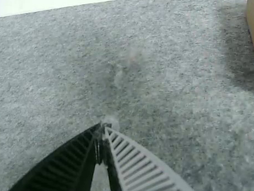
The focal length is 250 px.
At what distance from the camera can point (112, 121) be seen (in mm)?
247

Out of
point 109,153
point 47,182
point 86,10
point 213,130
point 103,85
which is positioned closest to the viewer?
point 47,182

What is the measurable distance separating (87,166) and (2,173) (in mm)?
161

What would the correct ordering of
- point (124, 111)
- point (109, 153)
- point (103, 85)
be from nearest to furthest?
1. point (109, 153)
2. point (124, 111)
3. point (103, 85)

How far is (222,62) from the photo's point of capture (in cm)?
27.8

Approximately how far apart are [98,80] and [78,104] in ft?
0.13

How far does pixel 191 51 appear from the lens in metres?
0.30

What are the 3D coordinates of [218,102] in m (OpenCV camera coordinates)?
(0.086, 0.006, 0.241)

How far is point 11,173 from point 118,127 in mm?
107

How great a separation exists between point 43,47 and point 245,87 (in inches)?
10.79

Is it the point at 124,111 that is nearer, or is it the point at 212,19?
the point at 124,111

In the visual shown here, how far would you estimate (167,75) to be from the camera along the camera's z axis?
0.28 metres

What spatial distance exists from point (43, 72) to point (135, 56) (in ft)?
0.41

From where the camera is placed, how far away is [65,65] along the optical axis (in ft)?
1.07

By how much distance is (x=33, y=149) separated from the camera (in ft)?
0.79

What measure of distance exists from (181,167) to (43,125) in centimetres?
14.4

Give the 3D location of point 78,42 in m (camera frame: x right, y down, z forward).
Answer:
(-0.072, -0.077, 0.358)

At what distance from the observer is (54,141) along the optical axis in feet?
0.80

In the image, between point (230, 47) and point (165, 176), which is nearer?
point (165, 176)

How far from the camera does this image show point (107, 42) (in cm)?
34.5

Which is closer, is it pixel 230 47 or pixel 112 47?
pixel 230 47

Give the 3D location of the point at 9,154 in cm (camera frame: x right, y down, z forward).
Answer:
(-11.5, 5.8, 24.0)

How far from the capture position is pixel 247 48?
0.28 metres
